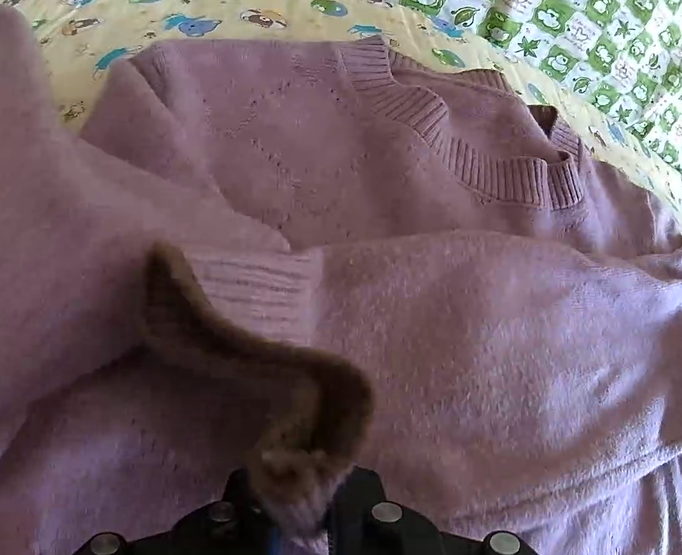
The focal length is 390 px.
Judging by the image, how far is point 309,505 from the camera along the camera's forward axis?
7.0 centimetres

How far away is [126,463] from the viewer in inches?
3.65

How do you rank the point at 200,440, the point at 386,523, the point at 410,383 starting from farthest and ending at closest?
the point at 410,383 > the point at 200,440 > the point at 386,523

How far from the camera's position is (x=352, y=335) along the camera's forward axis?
0.127m

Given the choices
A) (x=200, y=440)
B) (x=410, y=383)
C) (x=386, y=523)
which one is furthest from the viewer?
(x=410, y=383)

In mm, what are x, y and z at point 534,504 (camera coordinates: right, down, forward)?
(72, 76, 107)

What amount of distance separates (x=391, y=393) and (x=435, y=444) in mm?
23

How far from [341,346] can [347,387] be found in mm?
37

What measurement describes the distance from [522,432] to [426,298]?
0.062 meters

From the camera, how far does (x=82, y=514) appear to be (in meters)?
0.081

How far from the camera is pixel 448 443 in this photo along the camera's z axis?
116mm

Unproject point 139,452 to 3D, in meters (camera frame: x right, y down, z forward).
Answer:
(-0.060, 0.050, 0.095)

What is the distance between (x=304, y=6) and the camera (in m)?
0.272

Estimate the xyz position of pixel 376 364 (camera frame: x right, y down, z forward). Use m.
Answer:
(0.012, 0.028, 0.123)

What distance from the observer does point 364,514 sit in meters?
0.072

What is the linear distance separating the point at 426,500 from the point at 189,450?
0.075 metres

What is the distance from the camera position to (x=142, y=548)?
0.057 meters

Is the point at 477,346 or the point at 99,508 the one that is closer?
the point at 99,508

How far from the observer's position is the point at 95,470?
87 mm

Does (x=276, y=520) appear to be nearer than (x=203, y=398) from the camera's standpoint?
Yes

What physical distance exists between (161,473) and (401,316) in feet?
0.309

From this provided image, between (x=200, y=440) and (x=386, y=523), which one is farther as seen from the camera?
(x=200, y=440)

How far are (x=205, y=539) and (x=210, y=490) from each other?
0.040 meters
